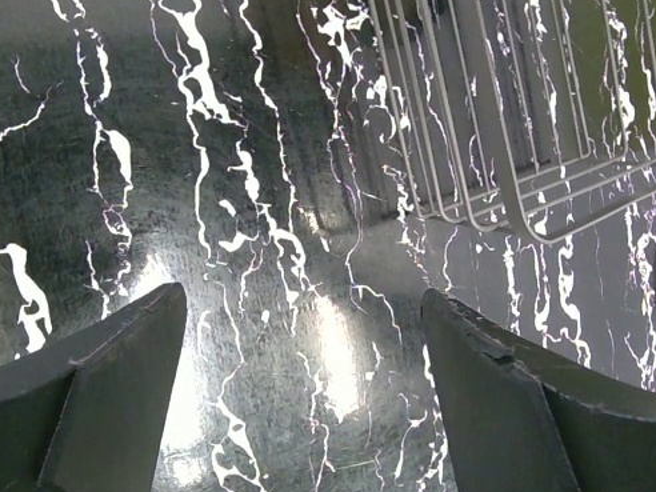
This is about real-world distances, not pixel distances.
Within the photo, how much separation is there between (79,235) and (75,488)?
0.643 feet

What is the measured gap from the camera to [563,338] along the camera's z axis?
0.474 meters

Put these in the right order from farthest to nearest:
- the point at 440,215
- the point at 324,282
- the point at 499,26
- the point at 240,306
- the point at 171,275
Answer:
the point at 499,26 > the point at 440,215 > the point at 324,282 > the point at 240,306 > the point at 171,275

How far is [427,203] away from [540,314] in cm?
16.2

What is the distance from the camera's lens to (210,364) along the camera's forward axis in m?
0.290

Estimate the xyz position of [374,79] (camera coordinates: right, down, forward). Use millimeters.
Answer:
(31, -113, 351)

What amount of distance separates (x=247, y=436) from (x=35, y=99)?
0.699ft

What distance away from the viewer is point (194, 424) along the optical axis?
0.286 metres

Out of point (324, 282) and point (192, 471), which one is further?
point (324, 282)

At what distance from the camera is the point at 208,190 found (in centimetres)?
28.8

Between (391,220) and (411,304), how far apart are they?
0.062 m

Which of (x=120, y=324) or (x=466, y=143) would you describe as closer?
(x=120, y=324)

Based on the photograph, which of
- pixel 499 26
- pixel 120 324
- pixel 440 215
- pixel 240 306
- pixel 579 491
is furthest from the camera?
pixel 499 26

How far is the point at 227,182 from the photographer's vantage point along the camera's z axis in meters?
0.294

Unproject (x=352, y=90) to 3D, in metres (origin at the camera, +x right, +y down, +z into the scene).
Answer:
(0.016, -0.103, 0.341)

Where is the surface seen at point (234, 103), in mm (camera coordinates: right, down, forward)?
(-54, -82, 296)

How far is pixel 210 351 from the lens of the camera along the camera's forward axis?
0.290 m

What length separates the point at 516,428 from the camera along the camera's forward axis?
87 mm

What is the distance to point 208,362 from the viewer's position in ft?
0.951

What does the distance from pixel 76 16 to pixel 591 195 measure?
451 mm

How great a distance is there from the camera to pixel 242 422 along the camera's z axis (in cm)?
30.2

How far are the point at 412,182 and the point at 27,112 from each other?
0.242m

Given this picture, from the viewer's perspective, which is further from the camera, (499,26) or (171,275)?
(499,26)
